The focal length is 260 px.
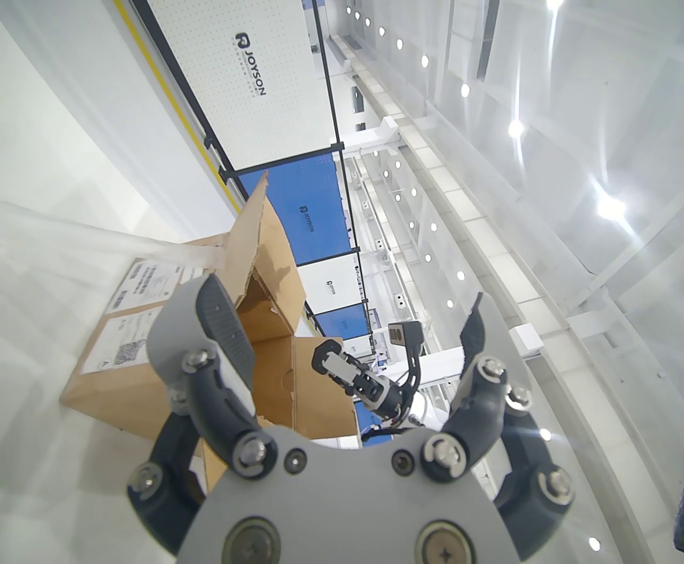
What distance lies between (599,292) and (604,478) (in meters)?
2.914

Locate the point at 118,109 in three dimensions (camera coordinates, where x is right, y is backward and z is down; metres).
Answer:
(-1.213, -1.240, -0.903)

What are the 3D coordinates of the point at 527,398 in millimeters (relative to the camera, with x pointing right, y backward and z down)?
(55, -76, 36)

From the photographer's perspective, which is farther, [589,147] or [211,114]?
[589,147]

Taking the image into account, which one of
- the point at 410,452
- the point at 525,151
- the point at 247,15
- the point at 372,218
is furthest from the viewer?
the point at 372,218

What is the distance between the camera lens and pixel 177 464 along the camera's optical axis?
69 mm

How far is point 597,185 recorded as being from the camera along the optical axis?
128.08 inches

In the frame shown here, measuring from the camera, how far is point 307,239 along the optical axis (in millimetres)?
3151

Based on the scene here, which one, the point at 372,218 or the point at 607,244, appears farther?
the point at 372,218

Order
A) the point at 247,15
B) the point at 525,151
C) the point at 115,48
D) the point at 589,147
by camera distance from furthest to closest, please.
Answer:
1. the point at 525,151
2. the point at 589,147
3. the point at 247,15
4. the point at 115,48

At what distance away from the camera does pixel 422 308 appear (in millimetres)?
6632

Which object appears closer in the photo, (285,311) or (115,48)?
(285,311)

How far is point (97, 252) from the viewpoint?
1.073ft

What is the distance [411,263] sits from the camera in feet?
22.935

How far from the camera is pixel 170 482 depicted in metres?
0.065

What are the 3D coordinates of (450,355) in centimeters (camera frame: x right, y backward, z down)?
(216.9, -546.2, 158.7)

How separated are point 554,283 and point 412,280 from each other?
3.103m

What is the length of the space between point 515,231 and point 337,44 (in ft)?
26.794

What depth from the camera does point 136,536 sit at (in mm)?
266

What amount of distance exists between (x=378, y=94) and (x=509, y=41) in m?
4.175

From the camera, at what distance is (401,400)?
0.363 m

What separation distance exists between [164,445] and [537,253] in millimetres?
5733

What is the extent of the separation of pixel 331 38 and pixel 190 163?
930.7 centimetres
